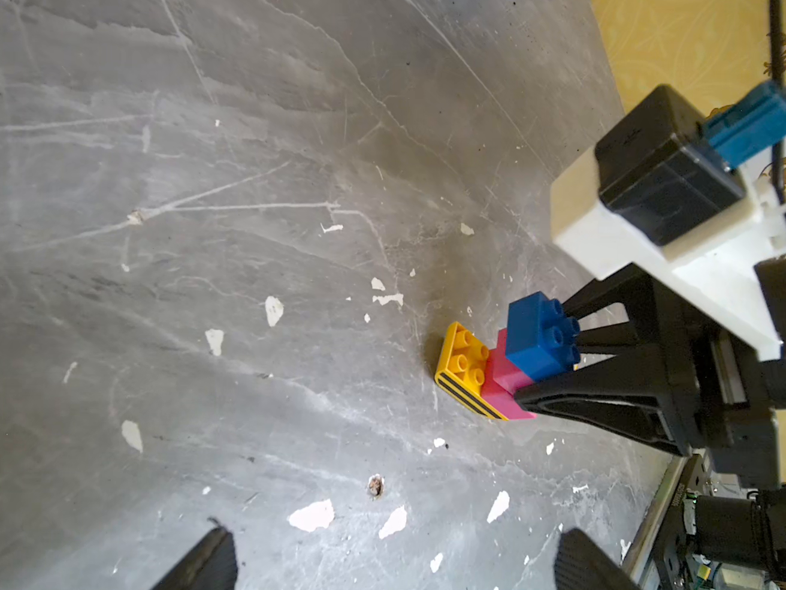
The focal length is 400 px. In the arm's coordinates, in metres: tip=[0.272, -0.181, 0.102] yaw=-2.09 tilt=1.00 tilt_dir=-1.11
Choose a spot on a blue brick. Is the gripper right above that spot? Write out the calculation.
Blue brick: at (537, 336)
Spot straight below the gripper: (242, 514)
Offset right in the picture ≈ 0.105 m
Offset up in the picture ≈ 0.073 m
Picture right, in the arm's axes = (cos(yaw), sin(yaw)) = (cos(-2.09), sin(-2.09)) = (-0.496, -0.868)
Picture up, in the arm's axes = (-sin(yaw), cos(yaw)) = (0.868, -0.496)
Move = offset right × picture right + offset up × picture up = 0.105 × (-0.496, -0.868) + 0.073 × (0.868, -0.496) = (0.011, -0.127) m
Goal = tip + move = (0.272, -0.181) + (0.011, -0.127) = (0.283, -0.308) m
Length of the move = √(0.011² + (-0.127)²) = 0.127 m
Lined up (within 0.02 m)? 0.127 ≥ 0.02, so no
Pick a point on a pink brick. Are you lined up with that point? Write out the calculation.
Pink brick: at (502, 371)
Spot straight below the gripper: (242, 514)
Offset right in the picture ≈ 0.120 m
Offset up in the picture ≈ 0.063 m
Picture right, in the arm's axes = (cos(yaw), sin(yaw)) = (cos(-2.09), sin(-2.09)) = (-0.496, -0.868)
Picture up, in the arm's axes = (-sin(yaw), cos(yaw)) = (0.868, -0.496)
Move = offset right × picture right + offset up × picture up = 0.120 × (-0.496, -0.868) + 0.063 × (0.868, -0.496) = (-0.005, -0.135) m
Goal = tip + move = (0.272, -0.181) + (-0.005, -0.135) = (0.267, -0.316) m
Length of the move = √((-0.005)² + (-0.135)²) = 0.135 m
Lined up (within 0.02 m)? 0.135 ≥ 0.02, so no
